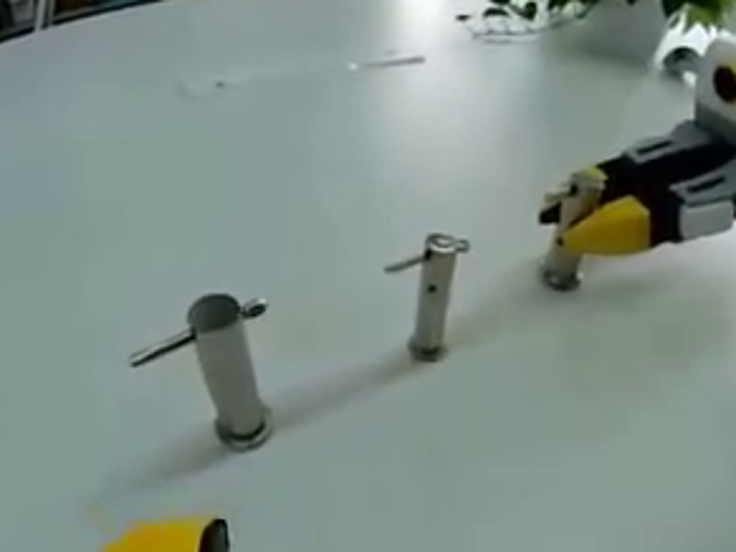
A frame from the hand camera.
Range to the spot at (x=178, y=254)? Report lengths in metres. It's roughly 0.310 m from the lens.
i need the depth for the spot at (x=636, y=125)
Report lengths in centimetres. Approximately 52.5 cm.
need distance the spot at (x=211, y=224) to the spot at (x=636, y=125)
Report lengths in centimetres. Approximately 45.7 cm.
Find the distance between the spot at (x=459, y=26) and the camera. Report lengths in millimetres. It's roughly 799 mm from the lens.
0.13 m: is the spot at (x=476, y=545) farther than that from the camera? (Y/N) Y.
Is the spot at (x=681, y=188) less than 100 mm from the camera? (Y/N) N.
